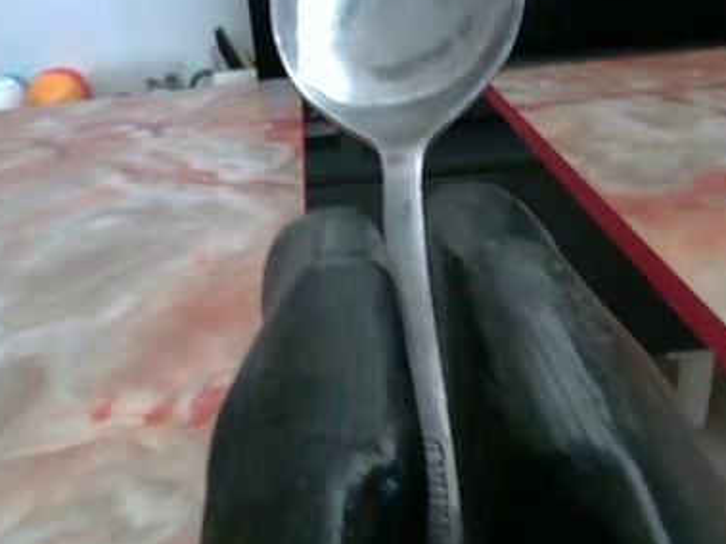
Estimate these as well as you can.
From the camera, how far is the surface at 261,359? (in centimeters) Just the number.
7.5
What's the depth to the surface at 460,75? (in centimeters) Just the number.
11.7
How far into the scene is the surface at 569,112, counting from the camera? (in centimeters) Just the number.
67.4
Please give distance of the surface at 190,292 from the surface at 460,75. (in centimeters) Just the number.
29.9
Which has the lower depth value, the surface at 552,115 or the surface at 190,292?
surface at 190,292
